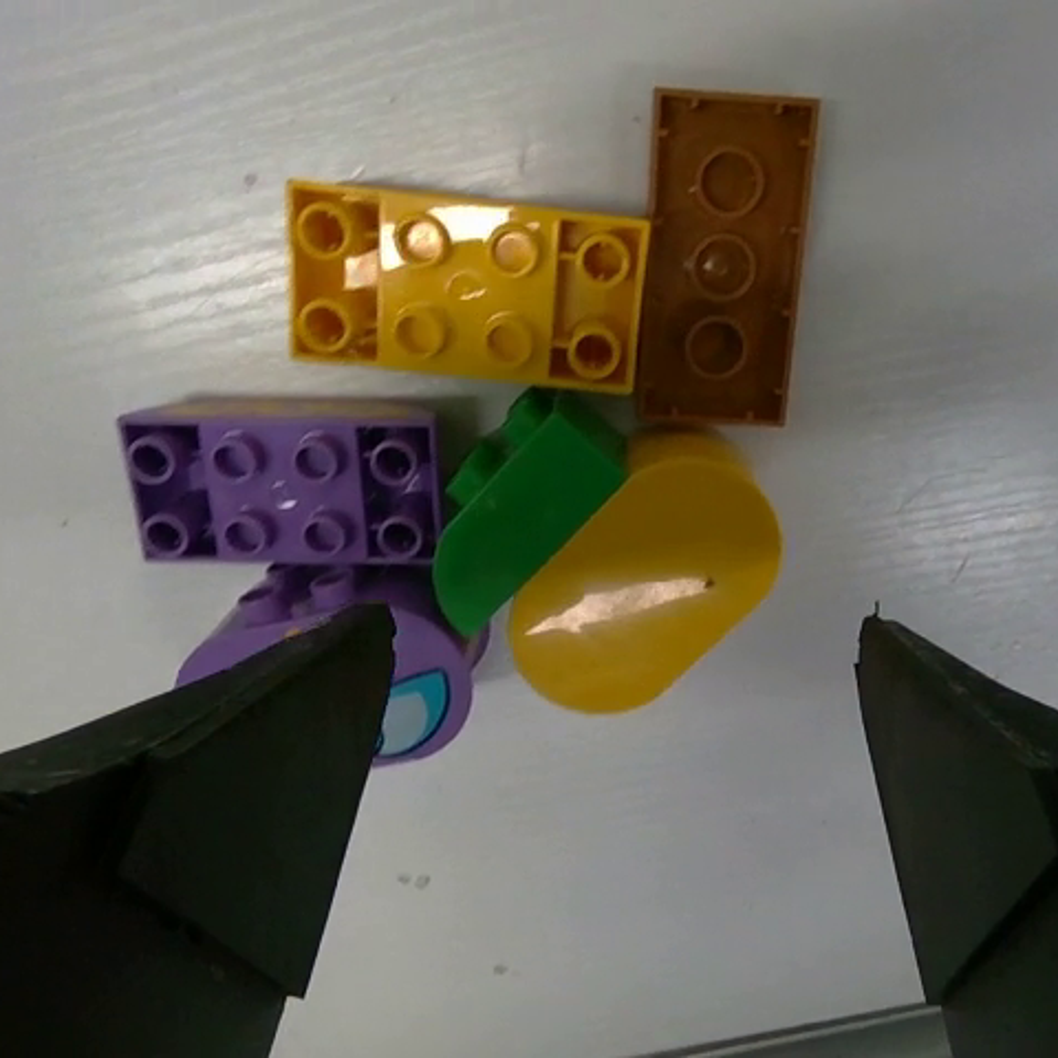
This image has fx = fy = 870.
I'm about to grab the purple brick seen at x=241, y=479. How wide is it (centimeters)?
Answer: 3.3 cm
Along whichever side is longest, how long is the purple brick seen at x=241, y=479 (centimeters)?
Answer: 6.1 cm
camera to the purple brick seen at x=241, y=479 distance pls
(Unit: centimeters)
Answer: 17.1 cm
